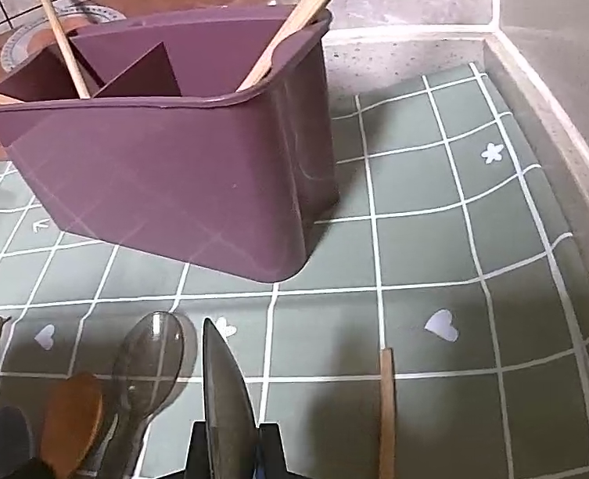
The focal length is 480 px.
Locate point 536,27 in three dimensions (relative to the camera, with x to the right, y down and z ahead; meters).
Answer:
(0.140, -0.125, 0.232)

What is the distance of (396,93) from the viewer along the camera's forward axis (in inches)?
12.40

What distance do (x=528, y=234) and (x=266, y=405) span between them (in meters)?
0.14

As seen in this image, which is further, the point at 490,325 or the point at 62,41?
the point at 62,41

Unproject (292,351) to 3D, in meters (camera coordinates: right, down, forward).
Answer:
(-0.001, 0.048, 0.205)

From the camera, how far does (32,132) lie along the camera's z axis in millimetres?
219

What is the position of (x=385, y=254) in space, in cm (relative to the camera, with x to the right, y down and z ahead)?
(4.5, 0.7, 23.6)

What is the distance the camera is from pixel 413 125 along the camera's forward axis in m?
0.29

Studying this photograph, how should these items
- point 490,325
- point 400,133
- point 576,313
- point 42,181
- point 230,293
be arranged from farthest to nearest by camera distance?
1. point 400,133
2. point 42,181
3. point 230,293
4. point 490,325
5. point 576,313

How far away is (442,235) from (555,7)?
0.453 feet

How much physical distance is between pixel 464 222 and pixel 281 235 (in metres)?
0.09

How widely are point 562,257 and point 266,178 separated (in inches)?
5.22

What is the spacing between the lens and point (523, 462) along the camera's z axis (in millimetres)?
152

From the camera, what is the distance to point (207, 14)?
230 millimetres

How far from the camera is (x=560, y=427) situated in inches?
6.07

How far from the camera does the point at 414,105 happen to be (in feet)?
0.99

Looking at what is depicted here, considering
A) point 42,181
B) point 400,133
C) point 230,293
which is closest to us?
point 230,293

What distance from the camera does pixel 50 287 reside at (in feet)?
0.85

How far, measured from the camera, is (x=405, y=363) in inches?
7.57

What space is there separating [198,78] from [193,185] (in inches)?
3.18

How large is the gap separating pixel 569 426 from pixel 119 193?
0.23 m

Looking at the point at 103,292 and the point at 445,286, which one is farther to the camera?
the point at 103,292

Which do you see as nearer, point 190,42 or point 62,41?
point 190,42
